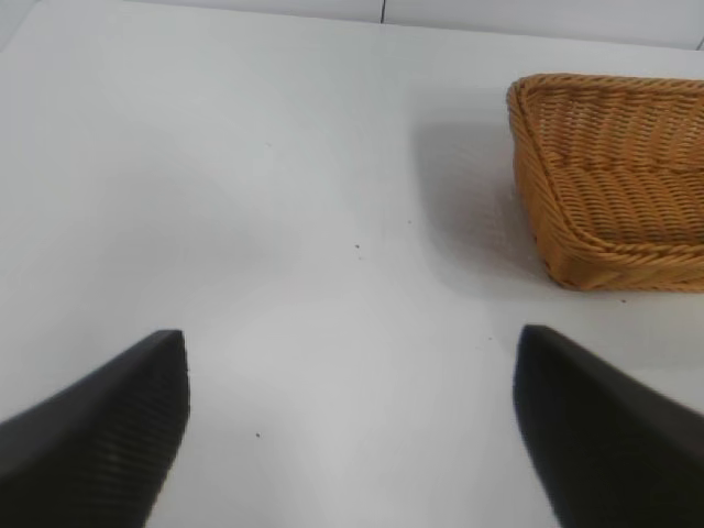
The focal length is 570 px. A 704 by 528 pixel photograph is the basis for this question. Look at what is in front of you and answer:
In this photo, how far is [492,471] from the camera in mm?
354

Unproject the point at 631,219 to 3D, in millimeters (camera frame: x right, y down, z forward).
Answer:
(229, -25, 479)

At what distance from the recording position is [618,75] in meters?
0.649

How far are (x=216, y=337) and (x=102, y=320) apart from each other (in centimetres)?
7.9

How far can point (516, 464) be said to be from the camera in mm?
358

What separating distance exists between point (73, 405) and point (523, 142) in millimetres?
415

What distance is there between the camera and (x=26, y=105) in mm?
529

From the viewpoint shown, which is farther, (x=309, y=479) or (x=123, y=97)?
(x=123, y=97)

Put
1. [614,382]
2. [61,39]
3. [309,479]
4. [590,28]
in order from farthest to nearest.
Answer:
[590,28], [61,39], [309,479], [614,382]

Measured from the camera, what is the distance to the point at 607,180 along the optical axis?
1.660 ft

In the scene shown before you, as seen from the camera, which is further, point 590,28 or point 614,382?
point 590,28

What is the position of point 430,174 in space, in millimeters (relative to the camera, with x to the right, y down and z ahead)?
(66, -69, 522)

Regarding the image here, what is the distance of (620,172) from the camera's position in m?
0.516

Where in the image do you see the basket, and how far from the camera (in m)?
(611, 182), 0.505 m

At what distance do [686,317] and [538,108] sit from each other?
0.207 metres

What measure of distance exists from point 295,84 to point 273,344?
0.990 ft

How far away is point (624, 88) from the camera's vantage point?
48.8 centimetres

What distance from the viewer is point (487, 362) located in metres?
0.404
